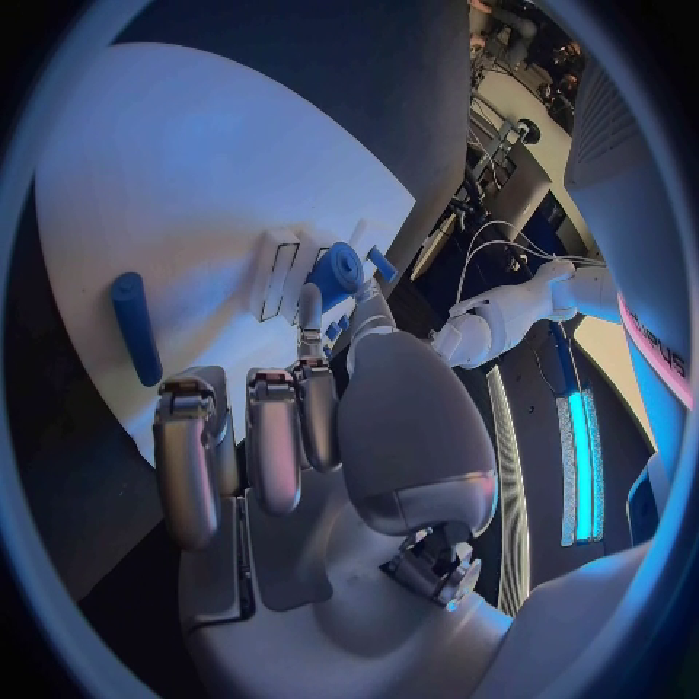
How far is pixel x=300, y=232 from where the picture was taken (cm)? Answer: 12.9 centimetres
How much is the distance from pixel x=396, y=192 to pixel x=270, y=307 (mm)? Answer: 190 millimetres
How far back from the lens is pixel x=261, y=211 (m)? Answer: 0.093 metres
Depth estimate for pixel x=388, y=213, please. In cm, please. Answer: 22.7 centimetres
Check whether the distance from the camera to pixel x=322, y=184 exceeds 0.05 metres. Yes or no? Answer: yes
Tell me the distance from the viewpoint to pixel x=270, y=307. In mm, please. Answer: 137 millimetres
